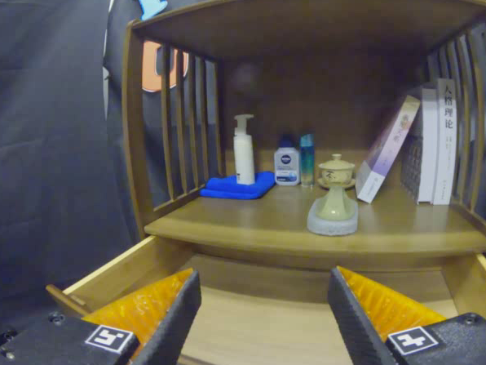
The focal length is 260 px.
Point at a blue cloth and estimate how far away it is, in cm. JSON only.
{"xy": [221, 188], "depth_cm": 55.6}
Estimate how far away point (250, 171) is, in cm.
60.8
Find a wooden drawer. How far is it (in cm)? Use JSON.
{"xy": [265, 351], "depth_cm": 25.1}
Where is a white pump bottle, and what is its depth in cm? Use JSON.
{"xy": [243, 140], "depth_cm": 59.4}
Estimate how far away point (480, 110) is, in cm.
30.8
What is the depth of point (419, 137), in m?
0.438
